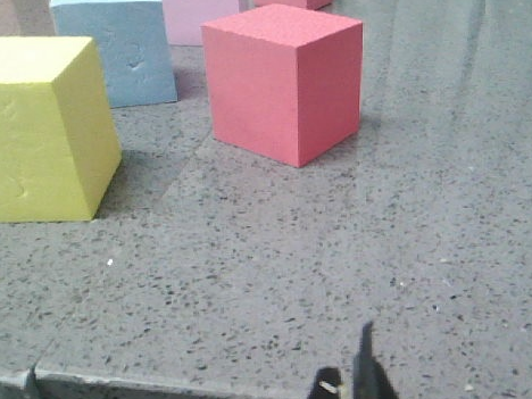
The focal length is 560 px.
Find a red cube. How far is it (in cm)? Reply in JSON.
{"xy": [282, 81], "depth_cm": 27.0}
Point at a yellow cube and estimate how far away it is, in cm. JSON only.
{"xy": [38, 125], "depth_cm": 21.9}
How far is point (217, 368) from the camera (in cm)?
18.0
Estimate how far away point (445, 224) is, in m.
0.253
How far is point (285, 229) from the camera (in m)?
0.247
